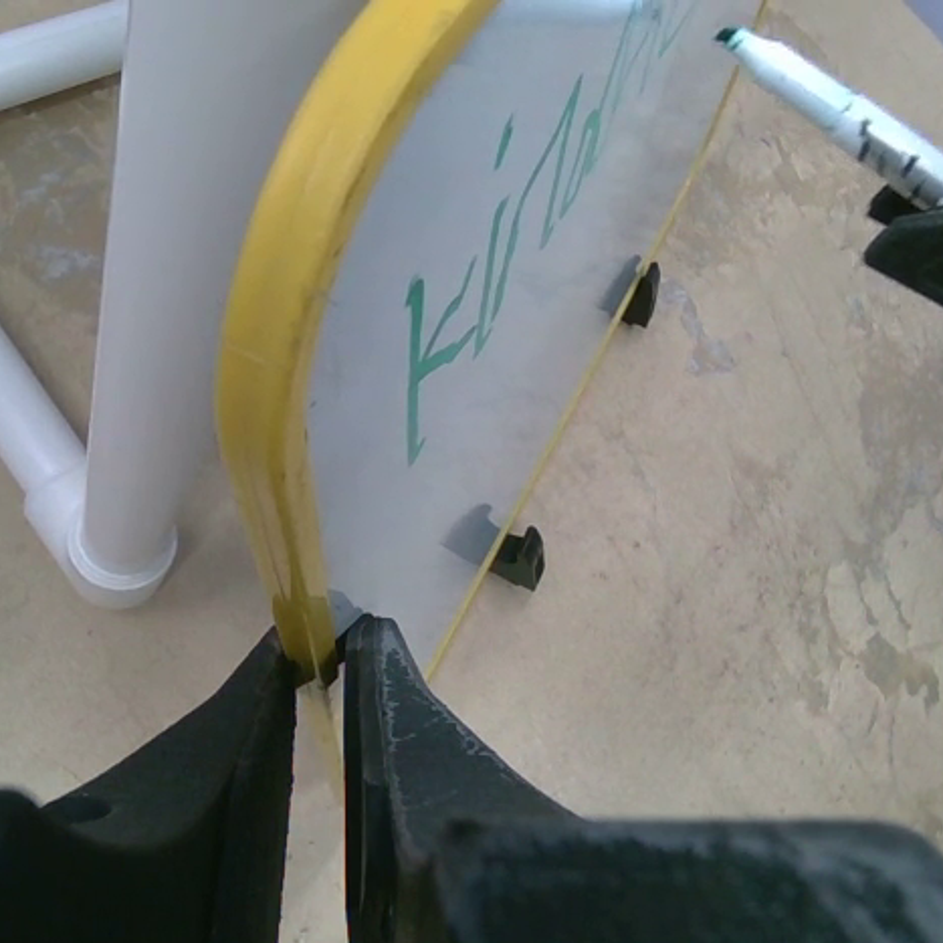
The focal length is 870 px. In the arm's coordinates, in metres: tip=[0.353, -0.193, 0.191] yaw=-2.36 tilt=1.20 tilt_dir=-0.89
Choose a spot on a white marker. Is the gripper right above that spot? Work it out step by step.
White marker: pixel (887, 146)
Where the gripper would land: (220, 723)
Offset right in the image ~ 0.108 m
Offset up in the image ~ 0.102 m
Image right, in the arm's axes = (cos(yaw), sin(yaw)) = (cos(-2.36), sin(-2.36)) = (-0.710, -0.704)
Image up, in the arm's axes = (-sin(yaw), cos(yaw)) = (0.704, -0.710)
Move = offset right * image right + offset up * image up = 0.108 * (-0.710, -0.704) + 0.102 * (0.704, -0.710) = (-0.005, -0.148) m
Goal = tip + move = (0.353, -0.193) + (-0.005, -0.148) = (0.348, -0.341) m
Length of the move = sqrt((-0.005)**2 + (-0.148)**2) = 0.148 m
Lined up (within 0.02 m)? 0.148 >= 0.02, so no
